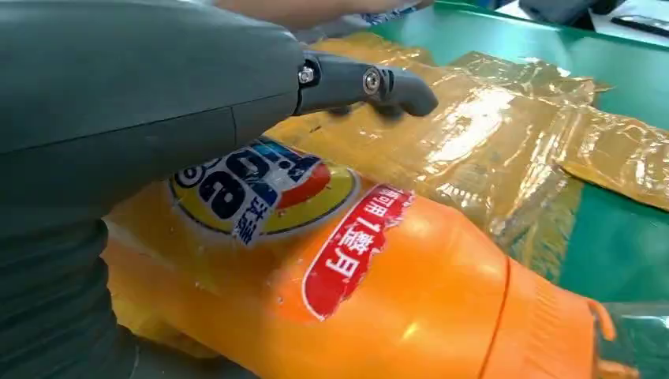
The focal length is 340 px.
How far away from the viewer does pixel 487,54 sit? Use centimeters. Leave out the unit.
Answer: 43.5
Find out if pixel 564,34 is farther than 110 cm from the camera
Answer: No
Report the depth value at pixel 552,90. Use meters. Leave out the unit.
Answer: 0.354
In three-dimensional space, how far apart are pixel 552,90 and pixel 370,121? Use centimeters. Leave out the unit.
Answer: 21.6
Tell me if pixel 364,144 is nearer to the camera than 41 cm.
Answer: Yes
